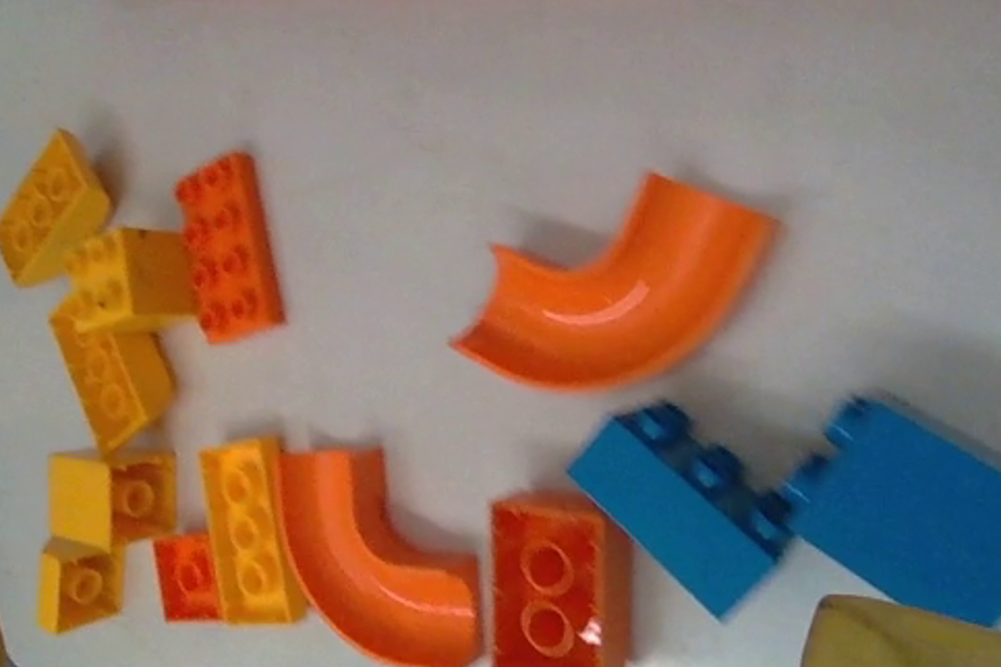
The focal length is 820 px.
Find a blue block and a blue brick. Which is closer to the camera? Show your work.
Blue block: pixel (908, 508), depth ≈ 15.6 cm
Blue brick: pixel (670, 487), depth ≈ 18.2 cm
Compare the depths: 15.6 < 18.2
Answer: blue block
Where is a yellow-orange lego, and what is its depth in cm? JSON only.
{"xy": [56, 208], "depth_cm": 32.8}
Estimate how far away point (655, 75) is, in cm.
21.3
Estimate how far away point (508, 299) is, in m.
0.230
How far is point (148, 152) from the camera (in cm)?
32.6
